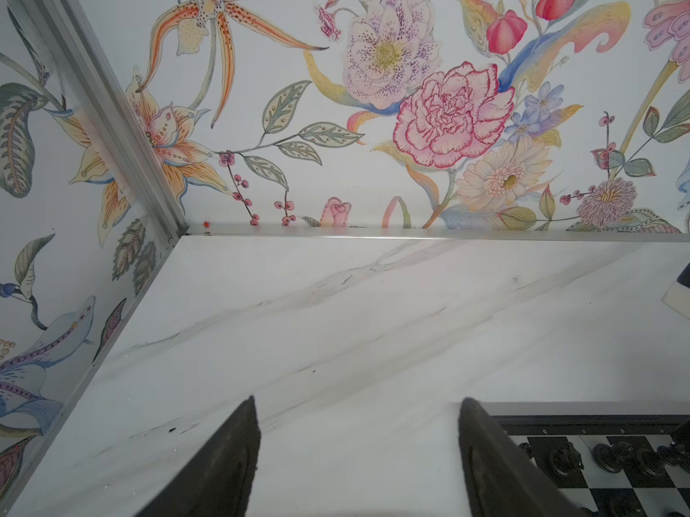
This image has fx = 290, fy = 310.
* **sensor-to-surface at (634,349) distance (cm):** 32
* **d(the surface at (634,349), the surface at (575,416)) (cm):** 14
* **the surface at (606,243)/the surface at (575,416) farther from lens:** surface at (606,243)
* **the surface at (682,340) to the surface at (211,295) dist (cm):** 59
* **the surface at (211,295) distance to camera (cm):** 40
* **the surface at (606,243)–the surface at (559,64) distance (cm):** 27
